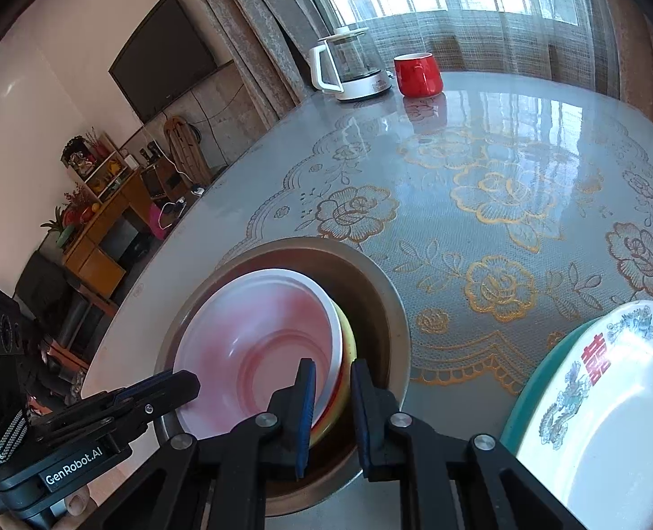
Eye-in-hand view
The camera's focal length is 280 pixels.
Looking at this photo, what's the depth of the spot at (x=124, y=168) (inches)? 83.8
Please give distance of the spot at (x=252, y=134) from the spot at (x=251, y=204). [inches] 51.3
Could you estimate how far the spot at (x=428, y=350) is from the camera (inches)? 6.4
The spot at (x=154, y=166) or the spot at (x=252, y=134): which one is nearer the camera? spot at (x=252, y=134)
Depth-wise, which is further back, the spot at (x=480, y=294) or the spot at (x=265, y=476)? spot at (x=480, y=294)
How far is the spot at (x=480, y=294) from the spot at (x=154, y=166) (inches)? 91.3
Could you estimate how far the spot at (x=251, y=204) is from the camera (inches)? 14.8
distance from the spot at (x=265, y=476) to the spot at (x=428, y=350) (inches)? 5.3
